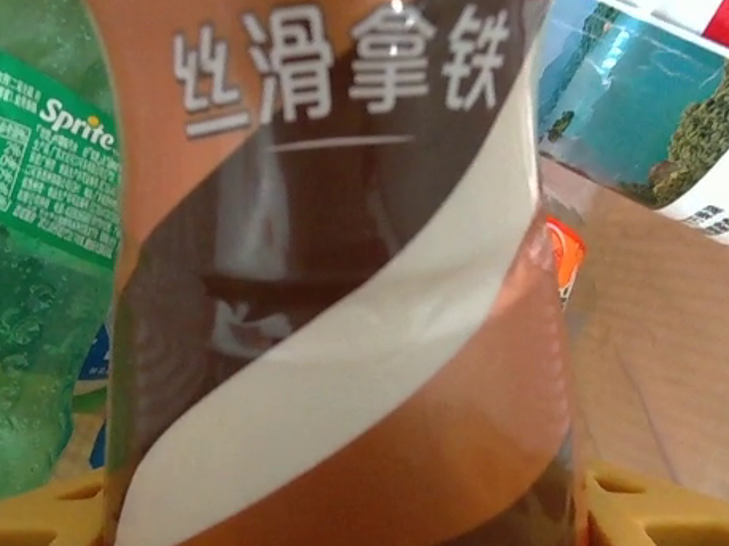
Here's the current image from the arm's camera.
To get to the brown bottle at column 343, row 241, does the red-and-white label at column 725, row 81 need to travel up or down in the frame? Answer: down
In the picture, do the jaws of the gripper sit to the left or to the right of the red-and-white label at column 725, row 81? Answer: left
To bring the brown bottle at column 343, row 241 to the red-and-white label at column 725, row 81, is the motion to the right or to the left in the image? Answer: right
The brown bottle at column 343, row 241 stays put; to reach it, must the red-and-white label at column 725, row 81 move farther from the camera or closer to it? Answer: closer
